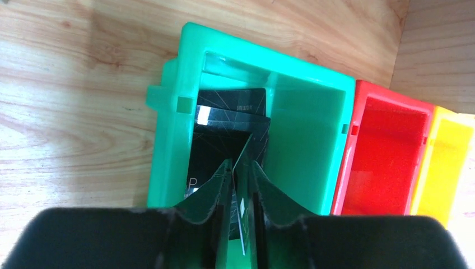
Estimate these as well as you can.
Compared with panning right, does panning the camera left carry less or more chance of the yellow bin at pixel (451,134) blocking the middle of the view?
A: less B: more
A
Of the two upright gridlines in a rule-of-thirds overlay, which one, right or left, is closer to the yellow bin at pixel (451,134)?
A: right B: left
A
